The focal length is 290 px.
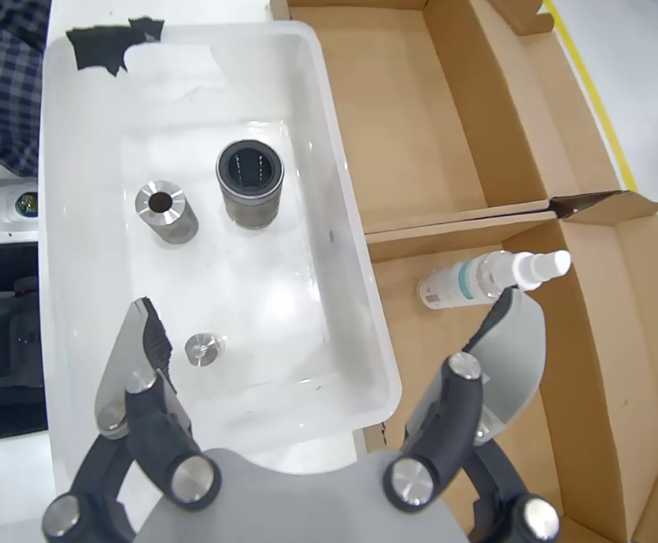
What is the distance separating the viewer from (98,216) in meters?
0.234

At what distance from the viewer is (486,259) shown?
217 mm

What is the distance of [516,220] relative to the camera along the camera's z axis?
0.263 m

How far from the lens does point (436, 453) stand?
65 millimetres

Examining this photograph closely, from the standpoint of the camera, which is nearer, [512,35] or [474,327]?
[474,327]

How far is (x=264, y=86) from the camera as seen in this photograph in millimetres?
260

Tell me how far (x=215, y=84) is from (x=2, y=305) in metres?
0.589

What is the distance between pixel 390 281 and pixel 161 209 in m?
0.215

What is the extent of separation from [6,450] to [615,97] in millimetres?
2402

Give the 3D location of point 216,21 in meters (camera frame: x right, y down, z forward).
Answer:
(-0.128, -0.285, 0.317)

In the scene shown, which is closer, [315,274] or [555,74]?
[315,274]

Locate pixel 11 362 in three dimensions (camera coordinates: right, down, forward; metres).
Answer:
(-0.565, 0.161, 0.456)

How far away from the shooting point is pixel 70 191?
7.47 inches

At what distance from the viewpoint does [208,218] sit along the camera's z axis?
0.273 m

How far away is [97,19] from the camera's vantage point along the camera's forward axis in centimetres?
28.9

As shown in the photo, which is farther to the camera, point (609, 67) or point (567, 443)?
point (609, 67)

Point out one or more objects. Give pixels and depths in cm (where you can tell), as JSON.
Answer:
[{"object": "white spray bottle", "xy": [485, 276], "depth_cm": 21.3}, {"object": "dark cylindrical bearing", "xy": [251, 181]}, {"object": "clear plastic bin", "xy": [356, 230]}, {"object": "small silver stud", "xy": [203, 348], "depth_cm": 21.2}]

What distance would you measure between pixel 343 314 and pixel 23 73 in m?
0.523
